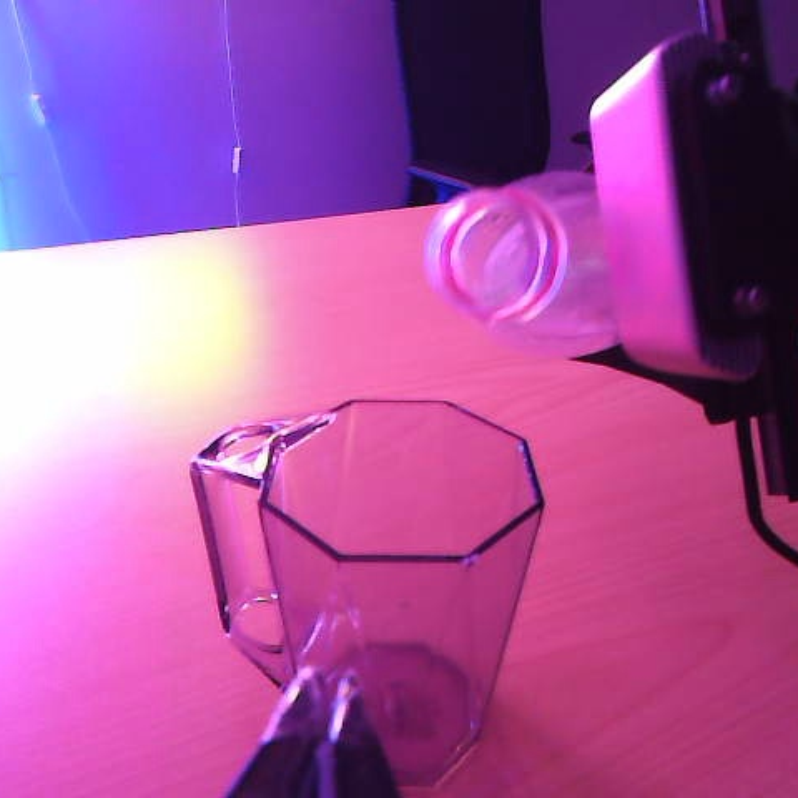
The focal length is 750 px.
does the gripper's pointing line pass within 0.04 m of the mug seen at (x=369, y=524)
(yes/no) No
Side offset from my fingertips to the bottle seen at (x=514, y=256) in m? 0.038 right
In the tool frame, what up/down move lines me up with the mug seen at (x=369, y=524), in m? 0.086 down
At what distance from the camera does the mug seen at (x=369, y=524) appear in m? 0.264
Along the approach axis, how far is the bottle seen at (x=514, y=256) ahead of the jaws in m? 0.132
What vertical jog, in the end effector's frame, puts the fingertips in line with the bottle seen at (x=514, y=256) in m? 0.015 up
